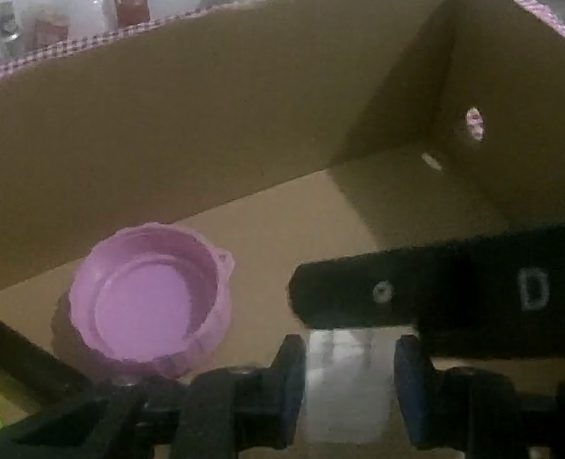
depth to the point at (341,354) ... 13.3 cm
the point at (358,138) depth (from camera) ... 32.3 cm
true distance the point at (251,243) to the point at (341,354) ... 17.1 cm
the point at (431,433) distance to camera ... 9.8 cm
